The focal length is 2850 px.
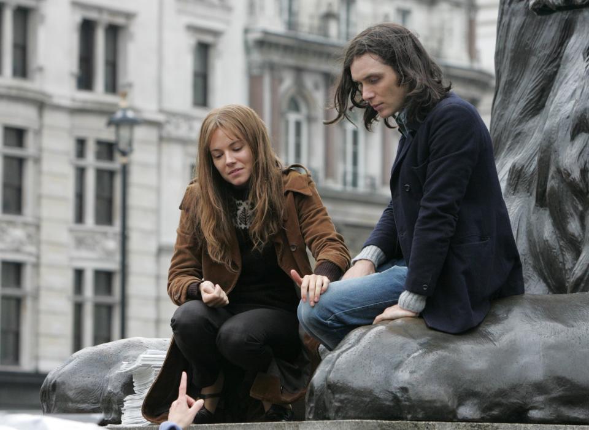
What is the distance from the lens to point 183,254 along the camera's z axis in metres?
11.3

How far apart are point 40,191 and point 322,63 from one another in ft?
50.0

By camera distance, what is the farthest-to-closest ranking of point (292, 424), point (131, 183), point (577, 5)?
point (131, 183), point (577, 5), point (292, 424)

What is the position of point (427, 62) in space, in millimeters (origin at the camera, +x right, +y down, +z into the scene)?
(466, -531, 9972)

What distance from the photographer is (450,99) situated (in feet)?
32.3

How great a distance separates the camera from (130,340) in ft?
43.4

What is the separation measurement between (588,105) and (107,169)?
5711cm

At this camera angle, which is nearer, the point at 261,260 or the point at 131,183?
the point at 261,260

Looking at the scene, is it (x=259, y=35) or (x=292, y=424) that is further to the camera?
(x=259, y=35)

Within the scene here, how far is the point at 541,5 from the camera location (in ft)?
39.0

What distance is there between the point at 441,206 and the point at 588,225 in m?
1.33

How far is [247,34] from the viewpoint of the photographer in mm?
75700

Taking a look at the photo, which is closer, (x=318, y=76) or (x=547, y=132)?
(x=547, y=132)

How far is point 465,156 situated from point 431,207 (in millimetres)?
228

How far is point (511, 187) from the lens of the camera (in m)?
11.9

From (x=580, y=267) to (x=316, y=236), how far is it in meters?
1.06

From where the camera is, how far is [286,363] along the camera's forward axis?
11.1 m

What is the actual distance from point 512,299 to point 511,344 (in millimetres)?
438

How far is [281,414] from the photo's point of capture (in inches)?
433

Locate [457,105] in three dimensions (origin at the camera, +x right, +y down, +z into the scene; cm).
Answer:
(56, -37, 975)

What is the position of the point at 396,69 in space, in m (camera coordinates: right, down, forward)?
(0.35, -0.50, 9.86)

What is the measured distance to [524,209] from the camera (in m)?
11.7

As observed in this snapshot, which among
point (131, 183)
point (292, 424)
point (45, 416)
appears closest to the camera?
point (45, 416)
